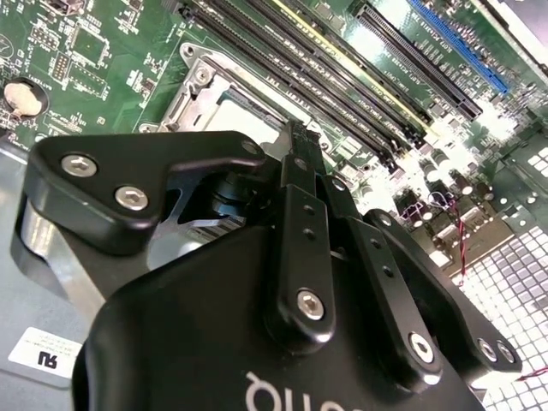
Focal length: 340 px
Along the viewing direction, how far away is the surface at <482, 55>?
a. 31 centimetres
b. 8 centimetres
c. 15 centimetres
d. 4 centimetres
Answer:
c. 15 centimetres
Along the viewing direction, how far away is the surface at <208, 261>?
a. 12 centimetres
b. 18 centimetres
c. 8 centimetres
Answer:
c. 8 centimetres
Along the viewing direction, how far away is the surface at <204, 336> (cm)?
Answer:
6 centimetres
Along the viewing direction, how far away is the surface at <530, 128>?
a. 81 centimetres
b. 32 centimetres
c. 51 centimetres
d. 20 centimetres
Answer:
d. 20 centimetres
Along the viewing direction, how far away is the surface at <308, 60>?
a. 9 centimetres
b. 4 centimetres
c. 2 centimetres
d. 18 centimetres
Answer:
d. 18 centimetres
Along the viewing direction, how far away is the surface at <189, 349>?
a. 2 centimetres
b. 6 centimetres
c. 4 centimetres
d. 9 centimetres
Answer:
b. 6 centimetres
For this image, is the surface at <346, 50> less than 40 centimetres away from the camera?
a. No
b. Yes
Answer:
b. Yes
